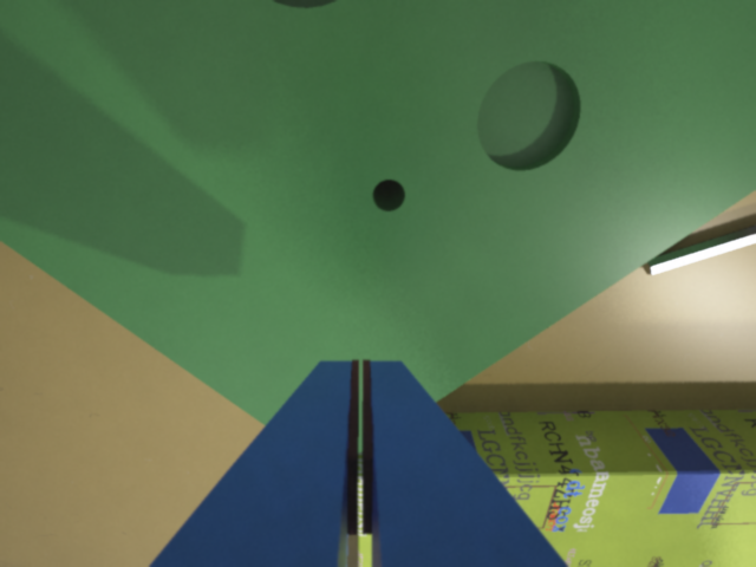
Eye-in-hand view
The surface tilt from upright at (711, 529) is 90°.
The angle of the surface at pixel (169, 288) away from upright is 90°.
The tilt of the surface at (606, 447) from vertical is 0°.
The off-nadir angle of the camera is 28°.
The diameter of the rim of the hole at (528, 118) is 1 inch.
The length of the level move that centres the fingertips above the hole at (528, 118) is 3 inches.
